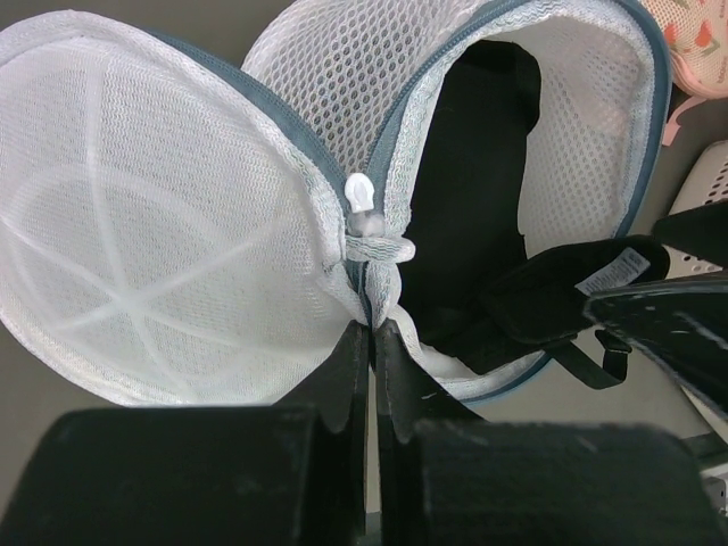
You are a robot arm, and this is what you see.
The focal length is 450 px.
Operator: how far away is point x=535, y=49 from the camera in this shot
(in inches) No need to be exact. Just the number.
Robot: 7
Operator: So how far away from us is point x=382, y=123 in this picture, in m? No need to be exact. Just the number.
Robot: 0.13
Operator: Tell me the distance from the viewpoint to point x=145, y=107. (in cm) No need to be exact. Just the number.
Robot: 14
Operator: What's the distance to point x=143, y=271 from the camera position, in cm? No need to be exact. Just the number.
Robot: 16
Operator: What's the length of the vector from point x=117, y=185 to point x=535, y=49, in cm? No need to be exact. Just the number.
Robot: 18
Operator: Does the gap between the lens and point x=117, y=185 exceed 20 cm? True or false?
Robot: False
